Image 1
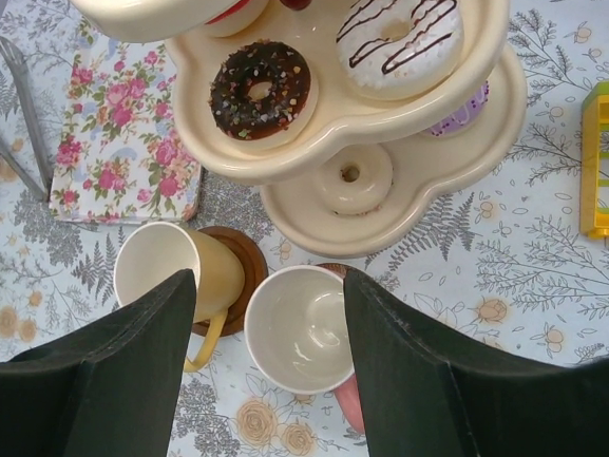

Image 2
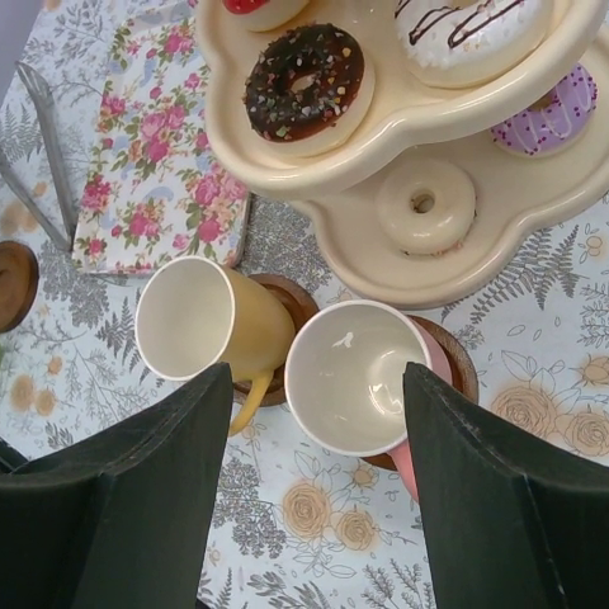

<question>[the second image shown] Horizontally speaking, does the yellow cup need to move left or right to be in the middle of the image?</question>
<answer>right</answer>
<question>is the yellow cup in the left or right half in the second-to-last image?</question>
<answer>left</answer>
